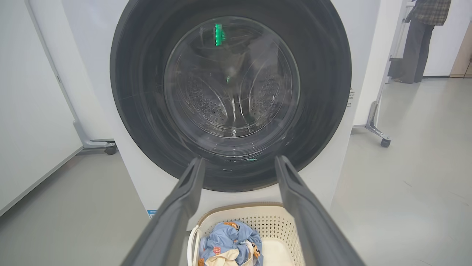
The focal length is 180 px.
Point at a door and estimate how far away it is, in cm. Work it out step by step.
Location: (147, 111)
Endpoints: (113, 96), (347, 96)
Apparent span = 347 - 113 = 234 px
True span ~ 48.0 cm
Depth = focal length * true span / apparent span = 180 * 48.0 / 234 = 36.9 cm
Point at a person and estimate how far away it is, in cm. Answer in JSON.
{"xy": [420, 40], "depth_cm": 198.7}
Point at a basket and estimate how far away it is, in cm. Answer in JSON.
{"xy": [273, 225], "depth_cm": 56.8}
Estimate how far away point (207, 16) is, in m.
0.329
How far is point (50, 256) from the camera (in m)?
0.565
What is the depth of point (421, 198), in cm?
69.3
